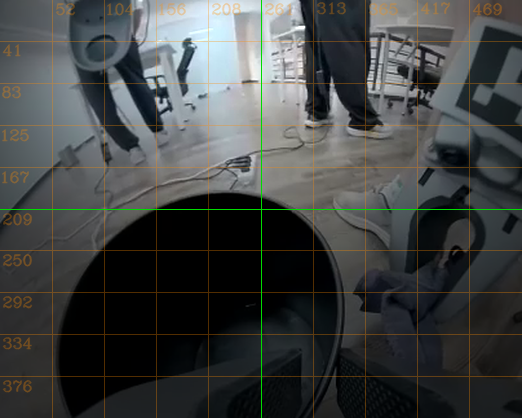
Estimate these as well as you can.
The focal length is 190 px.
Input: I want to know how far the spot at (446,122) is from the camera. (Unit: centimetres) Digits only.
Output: 7.7
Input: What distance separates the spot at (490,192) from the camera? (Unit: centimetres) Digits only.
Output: 6.7
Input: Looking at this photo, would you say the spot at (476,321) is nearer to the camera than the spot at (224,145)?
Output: Yes.
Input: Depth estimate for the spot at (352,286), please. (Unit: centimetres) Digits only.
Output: 34.7
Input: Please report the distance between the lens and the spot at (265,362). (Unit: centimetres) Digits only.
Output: 7.9
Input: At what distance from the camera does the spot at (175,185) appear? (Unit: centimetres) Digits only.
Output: 88.4
